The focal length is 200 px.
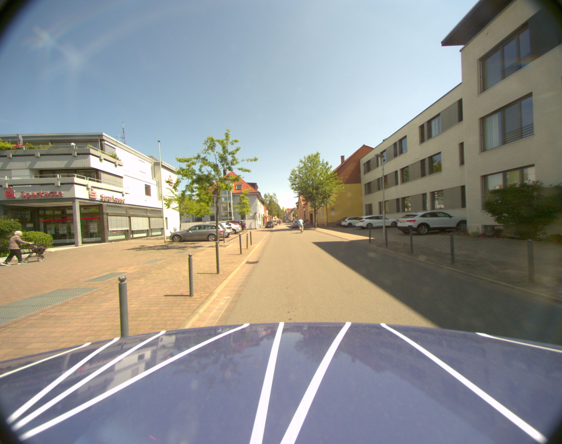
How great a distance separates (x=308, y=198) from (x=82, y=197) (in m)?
26.3

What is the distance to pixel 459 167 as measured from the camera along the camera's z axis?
15191 millimetres

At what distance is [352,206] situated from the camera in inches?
1294

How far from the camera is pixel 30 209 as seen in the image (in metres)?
15.5

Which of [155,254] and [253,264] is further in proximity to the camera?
[155,254]

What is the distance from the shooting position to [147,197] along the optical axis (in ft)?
75.2

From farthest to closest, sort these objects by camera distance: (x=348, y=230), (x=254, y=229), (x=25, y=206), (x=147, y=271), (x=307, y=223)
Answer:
(x=307, y=223)
(x=254, y=229)
(x=348, y=230)
(x=25, y=206)
(x=147, y=271)

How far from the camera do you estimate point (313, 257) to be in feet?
27.9

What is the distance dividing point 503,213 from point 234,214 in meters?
36.1

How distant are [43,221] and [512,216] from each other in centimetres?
2987

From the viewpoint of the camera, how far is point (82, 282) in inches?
234

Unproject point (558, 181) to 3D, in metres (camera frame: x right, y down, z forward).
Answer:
(11.35, -1.74, 8.11)

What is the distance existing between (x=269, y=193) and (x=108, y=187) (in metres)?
31.0

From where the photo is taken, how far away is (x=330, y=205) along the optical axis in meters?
28.6

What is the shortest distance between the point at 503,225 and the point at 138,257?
17213 millimetres

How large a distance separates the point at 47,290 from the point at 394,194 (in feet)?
91.2

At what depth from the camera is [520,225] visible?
327 inches

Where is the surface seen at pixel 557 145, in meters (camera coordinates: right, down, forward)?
(11.29, -3.22, 8.07)

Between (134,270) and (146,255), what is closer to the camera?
(134,270)

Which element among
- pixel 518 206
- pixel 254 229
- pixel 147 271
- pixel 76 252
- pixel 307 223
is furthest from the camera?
pixel 307 223

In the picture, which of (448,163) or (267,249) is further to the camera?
(448,163)

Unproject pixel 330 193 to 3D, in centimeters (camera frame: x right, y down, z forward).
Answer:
(741, -466, 3004)

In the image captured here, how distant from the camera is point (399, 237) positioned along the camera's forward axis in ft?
44.3
